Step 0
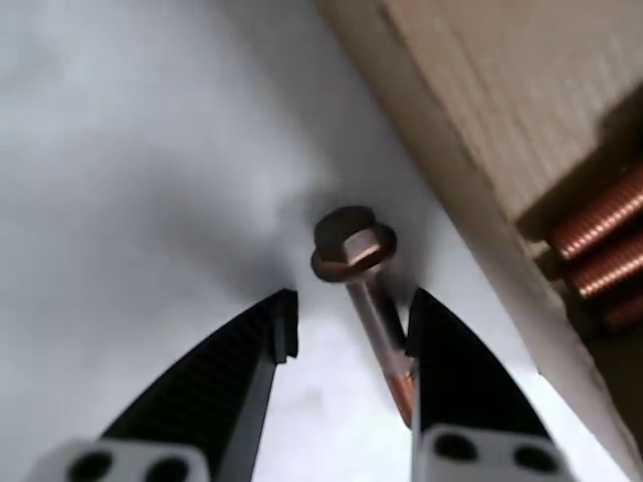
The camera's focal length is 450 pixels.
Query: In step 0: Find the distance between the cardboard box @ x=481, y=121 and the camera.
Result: approximately 0.114 m
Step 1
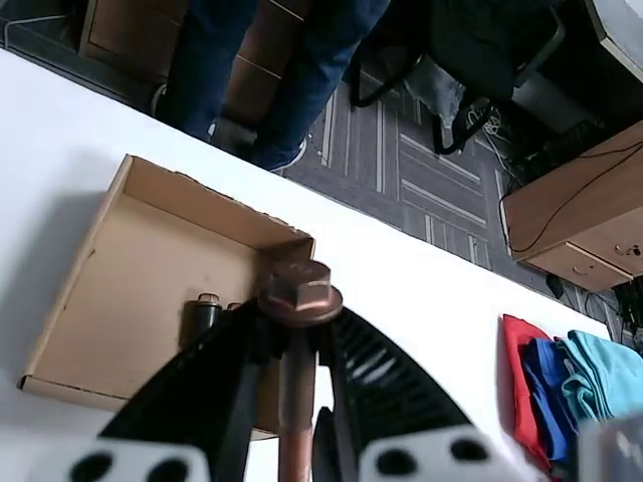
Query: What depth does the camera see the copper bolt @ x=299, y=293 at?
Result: approximately 0.116 m
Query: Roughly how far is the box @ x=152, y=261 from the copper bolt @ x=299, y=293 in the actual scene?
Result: approximately 0.271 m
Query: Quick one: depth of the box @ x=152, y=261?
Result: approximately 0.356 m
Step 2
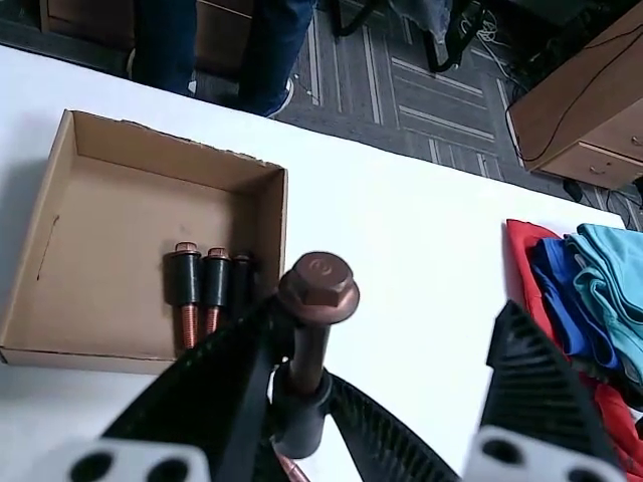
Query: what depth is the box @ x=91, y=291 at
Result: approximately 0.312 m
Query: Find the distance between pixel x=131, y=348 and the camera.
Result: approximately 0.307 m
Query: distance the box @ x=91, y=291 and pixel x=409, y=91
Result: approximately 1.713 m
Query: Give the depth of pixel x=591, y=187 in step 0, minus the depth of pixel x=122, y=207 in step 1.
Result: -0.237 m
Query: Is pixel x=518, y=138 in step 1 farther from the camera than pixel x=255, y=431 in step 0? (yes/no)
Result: yes
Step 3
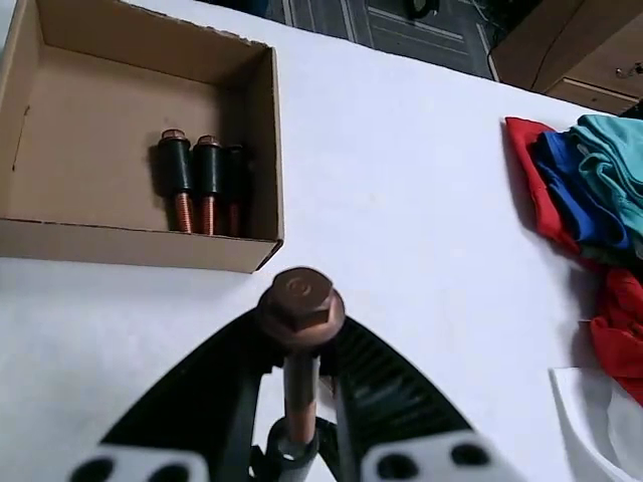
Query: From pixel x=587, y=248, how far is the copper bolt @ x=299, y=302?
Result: approximately 0.430 m
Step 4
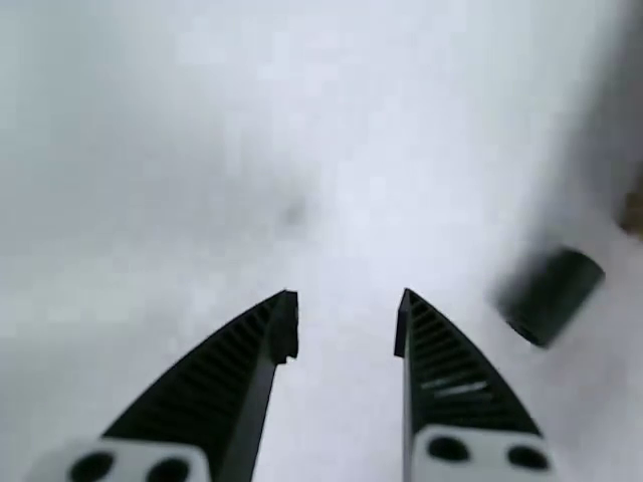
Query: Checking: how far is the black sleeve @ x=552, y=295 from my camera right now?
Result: approximately 0.175 m
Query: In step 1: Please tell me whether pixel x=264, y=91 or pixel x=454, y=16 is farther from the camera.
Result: pixel x=454, y=16
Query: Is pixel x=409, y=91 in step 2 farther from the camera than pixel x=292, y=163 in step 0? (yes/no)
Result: yes
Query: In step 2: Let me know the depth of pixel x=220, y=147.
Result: approximately 0.414 m
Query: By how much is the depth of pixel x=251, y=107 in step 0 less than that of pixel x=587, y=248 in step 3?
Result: 0.335 m
